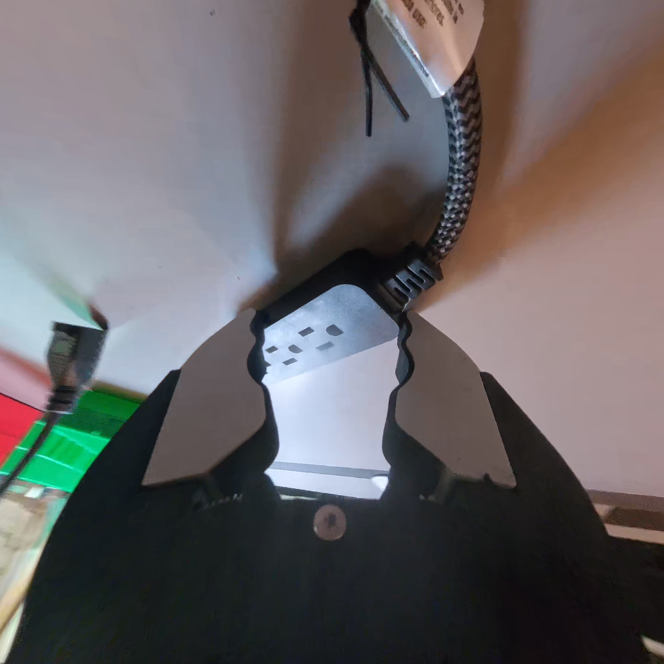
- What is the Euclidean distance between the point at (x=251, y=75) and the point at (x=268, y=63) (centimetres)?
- approx. 0.6 centimetres
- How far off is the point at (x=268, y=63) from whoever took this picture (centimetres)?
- approx. 8.0 centimetres
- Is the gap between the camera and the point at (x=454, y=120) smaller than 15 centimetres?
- yes
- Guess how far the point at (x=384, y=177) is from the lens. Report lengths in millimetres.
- approx. 97 millimetres
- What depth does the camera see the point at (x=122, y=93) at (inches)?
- approx. 3.7 inches
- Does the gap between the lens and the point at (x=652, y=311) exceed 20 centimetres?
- no
